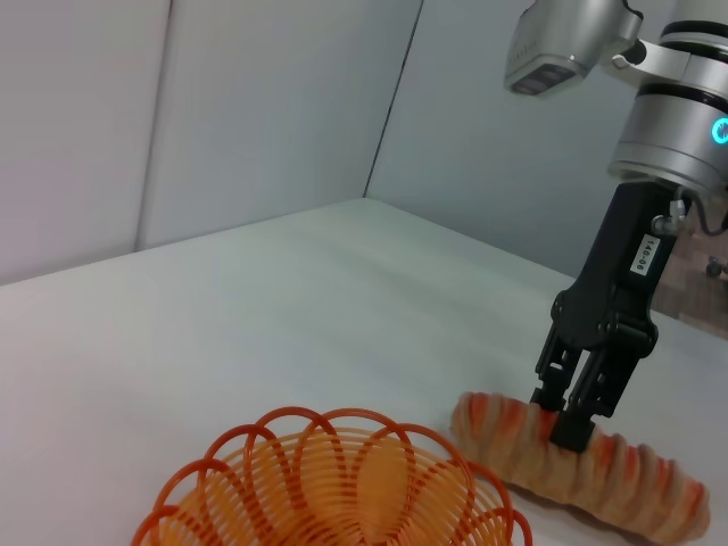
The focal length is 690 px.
(1) Please report the distance between the lens and the loaf near (614, 472). Use cm. Answer in JSON.
Solution: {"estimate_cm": 34.8}
(2) From where the camera stands, is the point at (708, 64) or the point at (441, 110) closer? Answer in JSON.
Solution: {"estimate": "point at (708, 64)"}
(3) Depth of the point at (437, 63) from the viewer (cm)? Answer in JSON.
Solution: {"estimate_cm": 79.2}
(4) If you measured from the camera, would the point at (80, 89) or the point at (241, 519) be closer? Answer in JSON.
Solution: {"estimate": "point at (241, 519)"}
(5) Looking at this photo, what's the depth of the point at (520, 405) (cm)? Answer in JSON.
Solution: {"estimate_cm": 38.0}
(6) dist the point at (437, 63) to the loaf near (614, 472) (cm)? Answer in JSON.
Solution: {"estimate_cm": 56.1}
(7) Give me the depth of the point at (479, 339). Use cm. Answer in JSON.
Solution: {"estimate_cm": 54.6}
(8) Length of the straight line joining the point at (241, 519) and the point at (479, 339) (cm)? Answer in JSON.
Solution: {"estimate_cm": 32.3}
